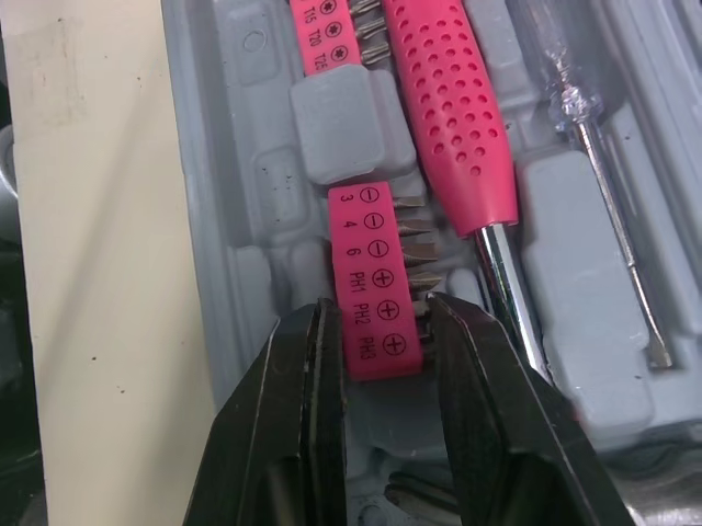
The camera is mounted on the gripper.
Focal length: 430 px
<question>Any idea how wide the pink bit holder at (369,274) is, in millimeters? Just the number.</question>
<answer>17</answer>
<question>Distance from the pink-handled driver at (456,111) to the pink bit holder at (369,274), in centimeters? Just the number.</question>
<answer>4.5</answer>
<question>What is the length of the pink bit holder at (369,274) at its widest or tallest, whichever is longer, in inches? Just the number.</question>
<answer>1.9</answer>
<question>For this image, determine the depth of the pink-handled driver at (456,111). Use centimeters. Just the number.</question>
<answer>10.5</answer>
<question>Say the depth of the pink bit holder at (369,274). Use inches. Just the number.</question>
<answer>4.0</answer>
